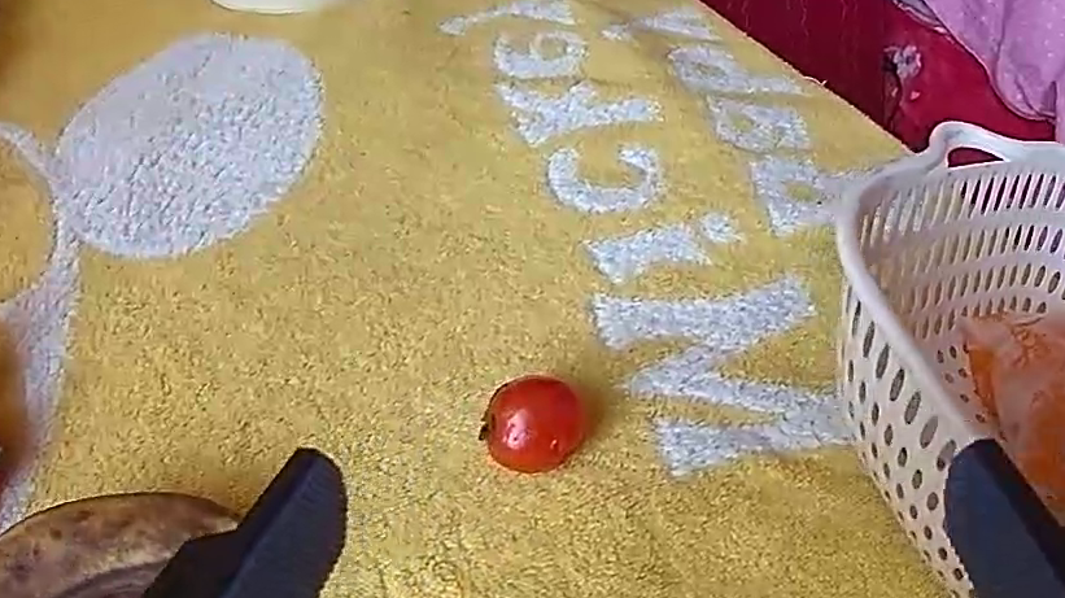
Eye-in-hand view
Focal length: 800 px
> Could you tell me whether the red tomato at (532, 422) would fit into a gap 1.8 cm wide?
no
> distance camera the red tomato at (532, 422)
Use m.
Looks like 0.21 m.
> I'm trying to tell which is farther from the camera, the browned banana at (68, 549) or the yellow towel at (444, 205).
The yellow towel is further away.
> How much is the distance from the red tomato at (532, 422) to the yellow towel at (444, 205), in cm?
About 11 cm.
